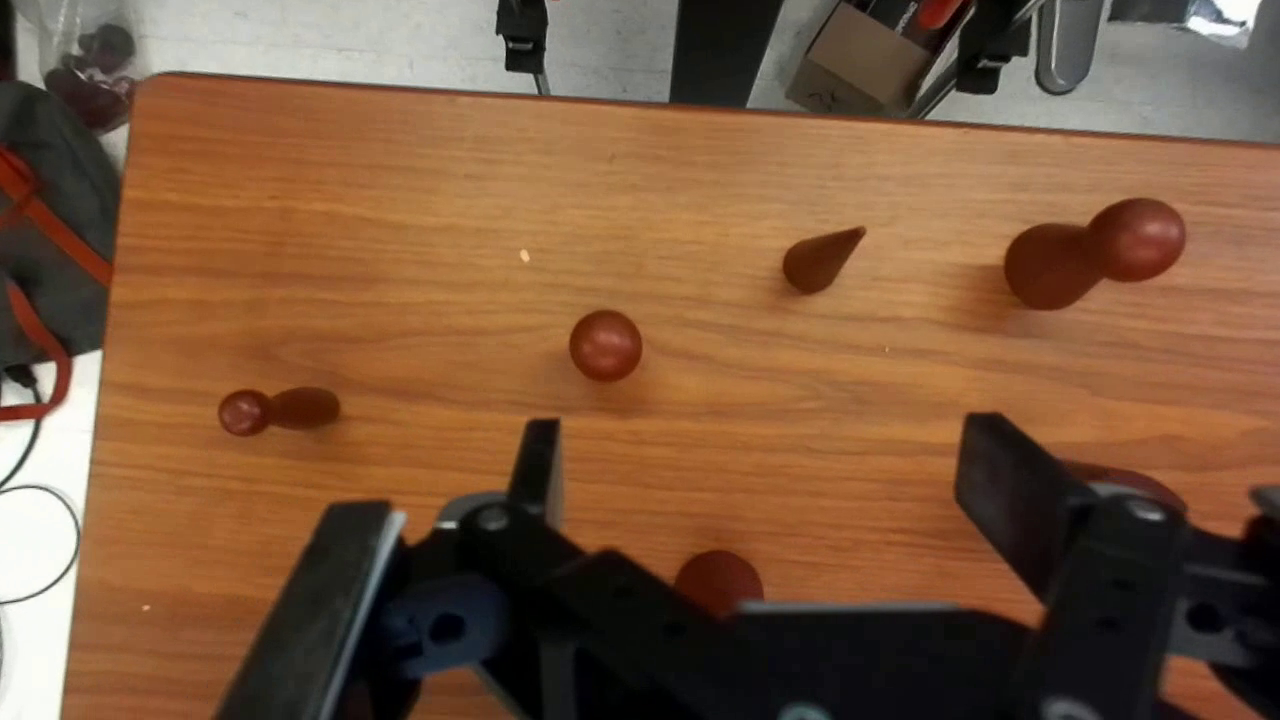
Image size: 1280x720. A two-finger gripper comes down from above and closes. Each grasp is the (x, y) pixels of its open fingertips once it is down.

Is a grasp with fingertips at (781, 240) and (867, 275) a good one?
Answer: Yes

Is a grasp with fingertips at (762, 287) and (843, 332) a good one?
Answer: No

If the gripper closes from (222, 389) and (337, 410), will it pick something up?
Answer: Yes

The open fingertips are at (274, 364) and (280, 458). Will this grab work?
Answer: Yes

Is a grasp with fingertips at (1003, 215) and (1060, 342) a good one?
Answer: No

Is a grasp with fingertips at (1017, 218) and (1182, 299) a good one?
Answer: Yes

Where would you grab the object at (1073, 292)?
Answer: [[1075, 190], [1115, 316]]

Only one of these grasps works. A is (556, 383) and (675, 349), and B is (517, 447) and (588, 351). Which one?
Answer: A

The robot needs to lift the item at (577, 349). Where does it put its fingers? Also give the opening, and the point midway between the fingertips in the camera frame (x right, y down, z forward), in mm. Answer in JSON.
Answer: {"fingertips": [[572, 395], [647, 302]], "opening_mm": 49, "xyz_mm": [-13, -5, 303]}

